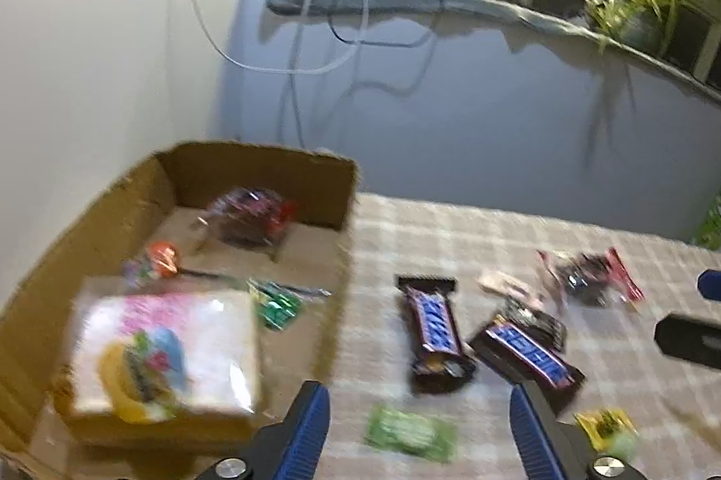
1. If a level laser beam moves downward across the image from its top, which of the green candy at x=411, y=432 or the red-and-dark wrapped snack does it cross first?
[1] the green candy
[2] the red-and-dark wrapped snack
[2]
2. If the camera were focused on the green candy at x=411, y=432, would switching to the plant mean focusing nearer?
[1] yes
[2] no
[2]
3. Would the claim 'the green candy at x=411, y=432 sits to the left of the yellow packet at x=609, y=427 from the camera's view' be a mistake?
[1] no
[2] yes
[1]
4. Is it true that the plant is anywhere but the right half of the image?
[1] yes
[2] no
[2]
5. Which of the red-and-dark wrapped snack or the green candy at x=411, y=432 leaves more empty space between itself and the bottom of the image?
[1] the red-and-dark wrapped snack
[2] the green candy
[1]
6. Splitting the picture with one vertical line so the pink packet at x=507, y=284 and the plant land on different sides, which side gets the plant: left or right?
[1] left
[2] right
[2]
